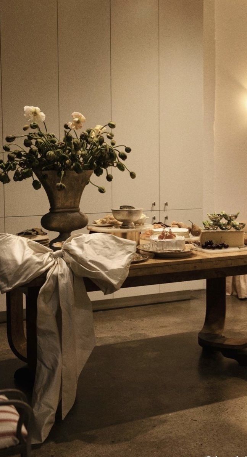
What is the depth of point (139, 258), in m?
2.470
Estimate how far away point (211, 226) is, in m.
2.848
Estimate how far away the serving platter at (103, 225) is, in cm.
282.6
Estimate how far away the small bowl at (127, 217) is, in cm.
266.8
